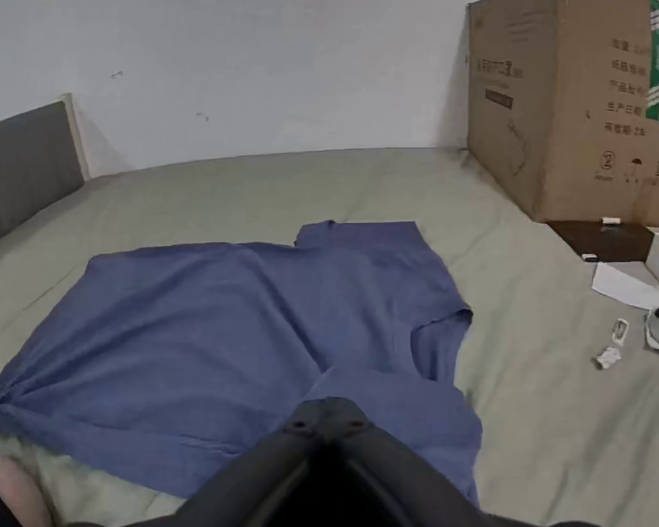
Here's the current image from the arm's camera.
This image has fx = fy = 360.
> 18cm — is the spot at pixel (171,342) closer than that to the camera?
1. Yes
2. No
2. No
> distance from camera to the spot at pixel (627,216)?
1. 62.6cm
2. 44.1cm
1. 62.6cm
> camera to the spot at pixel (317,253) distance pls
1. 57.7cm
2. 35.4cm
1. 57.7cm
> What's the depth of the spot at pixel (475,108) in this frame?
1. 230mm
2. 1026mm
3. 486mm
2. 1026mm
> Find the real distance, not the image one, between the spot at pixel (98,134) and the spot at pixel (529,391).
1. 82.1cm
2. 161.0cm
2. 161.0cm
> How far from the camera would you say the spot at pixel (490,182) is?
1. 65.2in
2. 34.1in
2. 34.1in
